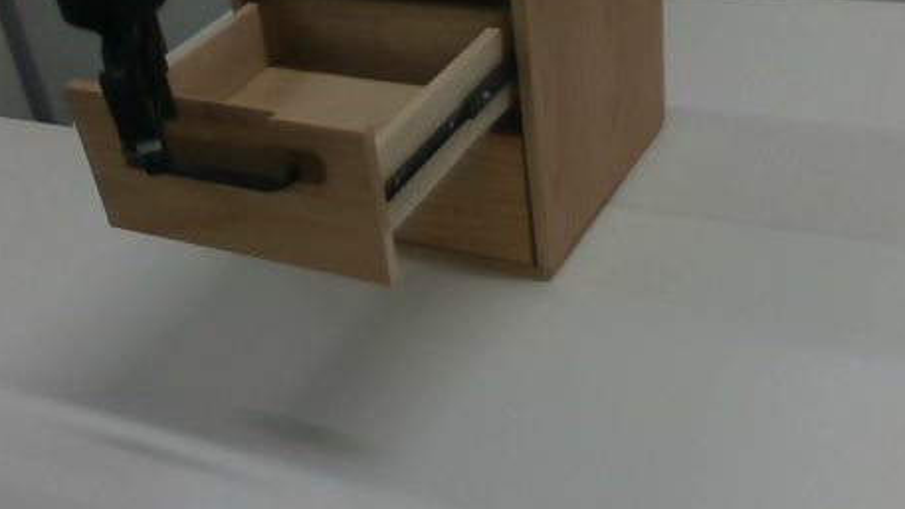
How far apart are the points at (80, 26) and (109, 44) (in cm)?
2.3
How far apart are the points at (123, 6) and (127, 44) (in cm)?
2.8
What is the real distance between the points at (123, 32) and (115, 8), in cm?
1.8
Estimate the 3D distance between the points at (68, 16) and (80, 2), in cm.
2.1
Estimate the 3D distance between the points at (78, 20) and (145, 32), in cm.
6.4
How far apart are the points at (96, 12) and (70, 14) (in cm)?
2.2
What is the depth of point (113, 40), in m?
0.828
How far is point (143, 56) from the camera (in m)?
0.854
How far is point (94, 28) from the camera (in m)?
0.823
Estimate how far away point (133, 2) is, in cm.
81.8
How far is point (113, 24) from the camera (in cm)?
82.1
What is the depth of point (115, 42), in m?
0.830
